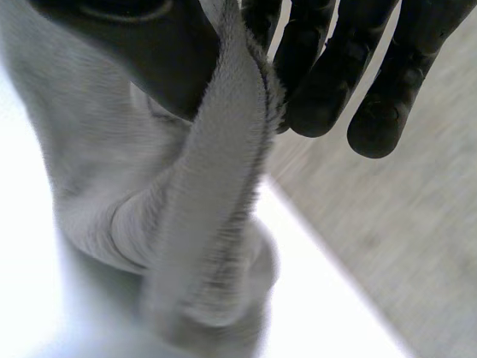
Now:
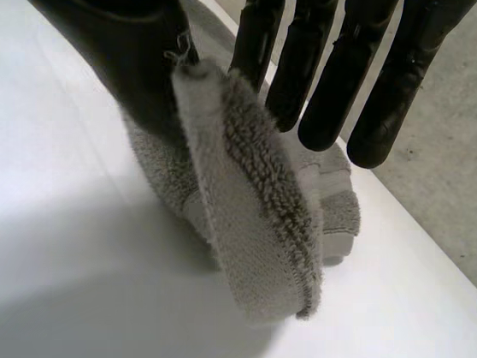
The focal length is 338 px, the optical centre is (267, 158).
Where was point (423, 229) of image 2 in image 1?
[388, 327]
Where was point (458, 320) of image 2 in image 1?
out of view
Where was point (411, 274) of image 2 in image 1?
out of view
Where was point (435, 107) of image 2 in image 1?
[395, 192]
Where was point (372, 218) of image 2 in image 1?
[320, 325]
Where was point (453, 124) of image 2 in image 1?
[414, 211]
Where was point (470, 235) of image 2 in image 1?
[439, 338]
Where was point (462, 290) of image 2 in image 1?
out of view
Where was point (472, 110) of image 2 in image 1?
[432, 197]
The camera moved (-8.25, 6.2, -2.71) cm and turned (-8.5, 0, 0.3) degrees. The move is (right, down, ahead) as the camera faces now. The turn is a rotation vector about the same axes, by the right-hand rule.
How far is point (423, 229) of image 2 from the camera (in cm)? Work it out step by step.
Match in image 1: (388, 327)
Lens distortion: small
Without the rotation = (388, 327) rotated by (8.5, 0, -0.3) degrees = (382, 268)
Disparity in x = 382 - 423 = -41 px
Pixels from centre = 382 - 267 = 115 px
Depth = (focal length × move right - pixels from centre × move ahead) / disparity = (338 × (-8.25) - 115 × (-2.71)) / (-41) = (-2788.5 - (-311.65)) / (-41) = -2476.85 / (-41) = 60.4 cm
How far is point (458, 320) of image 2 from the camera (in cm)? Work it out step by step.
Match in image 1: out of view, so can't triangulate
Depth by eye ≈ 43.0 cm
